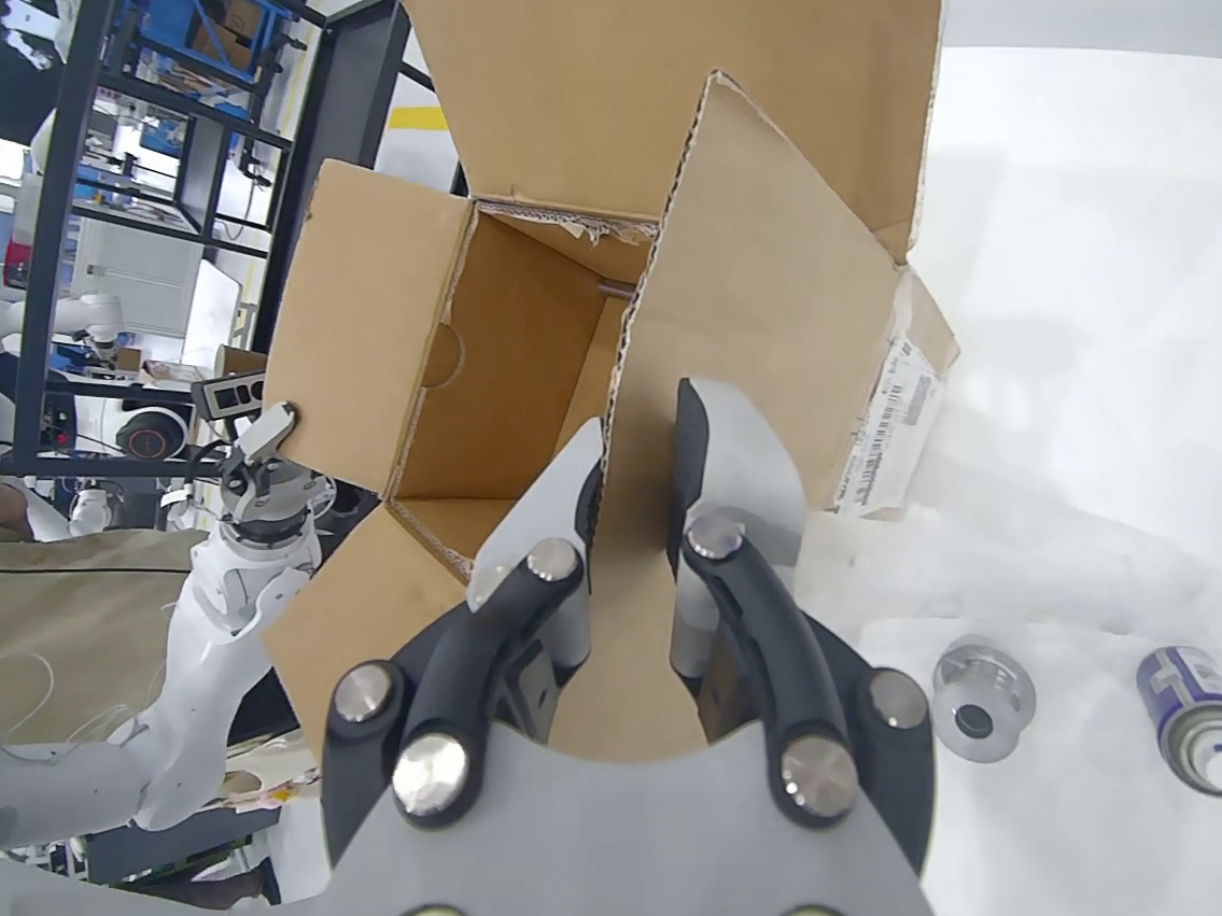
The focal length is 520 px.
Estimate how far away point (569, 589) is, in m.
0.08
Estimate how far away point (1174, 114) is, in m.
0.29
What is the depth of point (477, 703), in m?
0.06
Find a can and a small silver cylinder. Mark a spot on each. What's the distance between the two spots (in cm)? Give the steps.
Can: pixel (1204, 718), depth ≈ 21.3 cm
Small silver cylinder: pixel (981, 698), depth ≈ 29.3 cm
Gap in the image plane ≈ 6.5 cm
Depth gap = 29.3 - 21.3 = 8.0 cm
Straight-line distance = √(gap in the image plane² + depth gap²) = √(6.5² + 8.0²) = 10.3 cm
